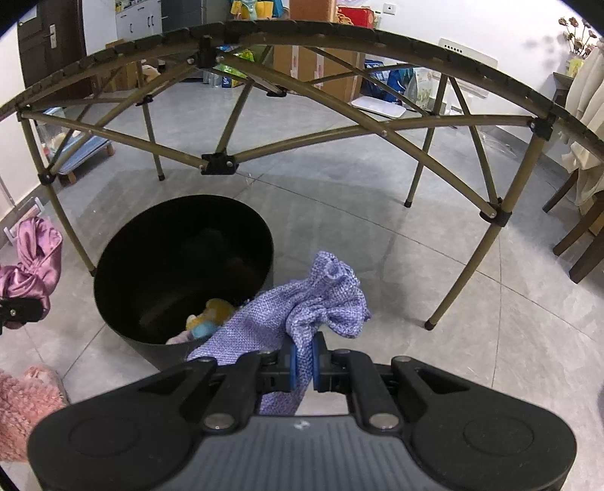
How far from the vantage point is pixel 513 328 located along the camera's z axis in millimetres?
571

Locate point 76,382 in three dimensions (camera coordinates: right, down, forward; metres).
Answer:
(-0.483, 0.233, 0.414)

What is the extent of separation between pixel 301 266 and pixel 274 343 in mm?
491

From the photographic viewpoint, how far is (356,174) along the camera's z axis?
3.036ft

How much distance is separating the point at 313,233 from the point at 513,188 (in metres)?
0.503

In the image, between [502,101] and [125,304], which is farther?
[502,101]

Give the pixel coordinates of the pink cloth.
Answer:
(34, 264)

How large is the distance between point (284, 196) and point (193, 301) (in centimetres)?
45.1

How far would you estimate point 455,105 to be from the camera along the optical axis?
1527 millimetres

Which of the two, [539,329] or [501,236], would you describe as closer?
[539,329]

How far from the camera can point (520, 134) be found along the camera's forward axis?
4.714 feet

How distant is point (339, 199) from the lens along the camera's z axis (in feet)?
2.697

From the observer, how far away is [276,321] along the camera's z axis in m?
0.157

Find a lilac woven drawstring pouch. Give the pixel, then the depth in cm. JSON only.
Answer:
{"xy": [302, 306], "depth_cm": 14.3}

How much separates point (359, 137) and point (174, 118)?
100.0 centimetres

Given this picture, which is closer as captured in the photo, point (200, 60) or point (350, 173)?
point (200, 60)

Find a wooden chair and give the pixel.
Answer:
[581, 230]

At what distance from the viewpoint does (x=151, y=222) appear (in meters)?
0.344

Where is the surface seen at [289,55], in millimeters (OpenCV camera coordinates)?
(-90, -1343, 1356)

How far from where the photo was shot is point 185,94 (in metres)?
1.577
